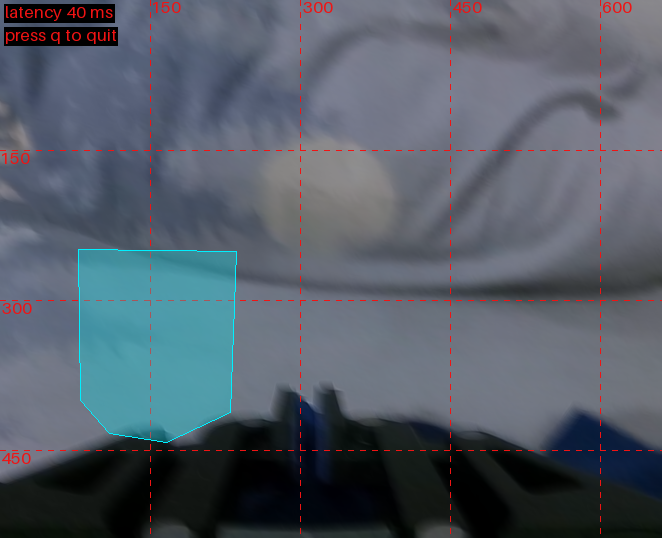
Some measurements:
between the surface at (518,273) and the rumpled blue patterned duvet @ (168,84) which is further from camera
The surface at (518,273) is the more distant one.
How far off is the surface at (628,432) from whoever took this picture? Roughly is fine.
The depth is 8 in.
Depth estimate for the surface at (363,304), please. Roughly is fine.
Maybe 10 in.
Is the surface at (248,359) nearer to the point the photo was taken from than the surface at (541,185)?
Yes.
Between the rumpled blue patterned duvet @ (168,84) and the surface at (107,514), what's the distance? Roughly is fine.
Around 8 in.
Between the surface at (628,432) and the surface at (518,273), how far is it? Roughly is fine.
Close to 5 in.
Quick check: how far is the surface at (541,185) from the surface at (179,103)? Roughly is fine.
About 8 in, straight-line.
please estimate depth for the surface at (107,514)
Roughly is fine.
2 in or so.
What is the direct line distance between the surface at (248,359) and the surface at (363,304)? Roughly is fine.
Roughly 3 in.
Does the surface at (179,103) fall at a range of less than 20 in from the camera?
Yes.
